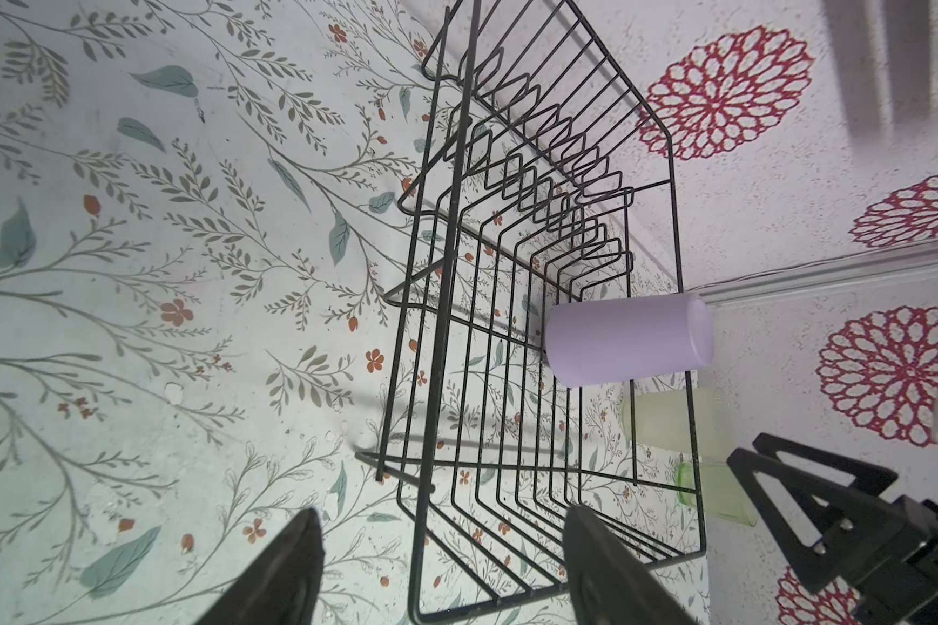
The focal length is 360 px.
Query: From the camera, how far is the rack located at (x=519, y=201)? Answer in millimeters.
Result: 405 mm
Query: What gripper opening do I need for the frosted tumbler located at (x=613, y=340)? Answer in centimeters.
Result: 7.3 cm
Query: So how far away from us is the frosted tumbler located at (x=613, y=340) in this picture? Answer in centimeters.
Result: 34.2 cm
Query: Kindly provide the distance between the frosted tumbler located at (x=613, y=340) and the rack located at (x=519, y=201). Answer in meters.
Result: 0.175 m
